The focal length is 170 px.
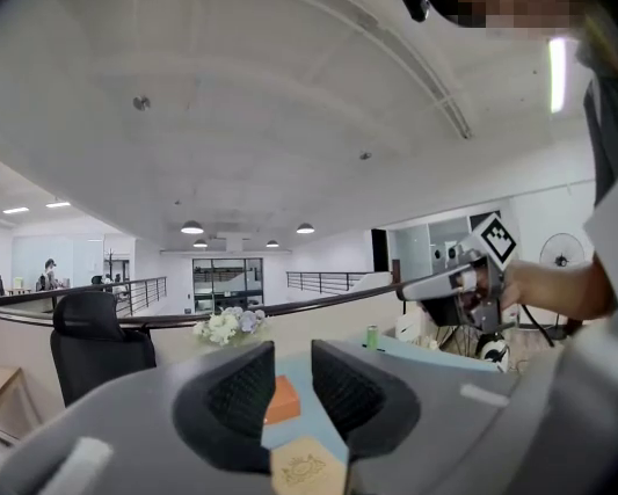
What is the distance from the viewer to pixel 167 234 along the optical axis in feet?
16.367

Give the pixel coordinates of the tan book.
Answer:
(312, 486)

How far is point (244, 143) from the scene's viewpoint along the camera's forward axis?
2.767 m

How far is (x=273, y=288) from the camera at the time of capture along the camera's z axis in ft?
23.065

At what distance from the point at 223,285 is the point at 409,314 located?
683.1 cm

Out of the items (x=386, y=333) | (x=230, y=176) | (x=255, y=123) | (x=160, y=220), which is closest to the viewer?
(x=386, y=333)

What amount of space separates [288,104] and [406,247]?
509.5 centimetres

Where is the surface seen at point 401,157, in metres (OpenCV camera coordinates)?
(2.139, -2.069, 3.569)

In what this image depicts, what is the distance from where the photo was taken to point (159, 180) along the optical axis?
2.980 m

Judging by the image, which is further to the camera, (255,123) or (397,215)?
(397,215)

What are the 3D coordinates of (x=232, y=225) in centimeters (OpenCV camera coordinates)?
(-280.9, -84.1, 603.6)

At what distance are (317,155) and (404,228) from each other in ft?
12.458

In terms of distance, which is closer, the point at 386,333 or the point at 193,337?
the point at 193,337

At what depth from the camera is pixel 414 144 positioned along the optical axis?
3135mm

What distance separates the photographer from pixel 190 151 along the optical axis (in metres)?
2.588

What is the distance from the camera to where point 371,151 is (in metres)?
3.387

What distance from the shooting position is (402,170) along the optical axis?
3555mm

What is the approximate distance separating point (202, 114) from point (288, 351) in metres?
3.177
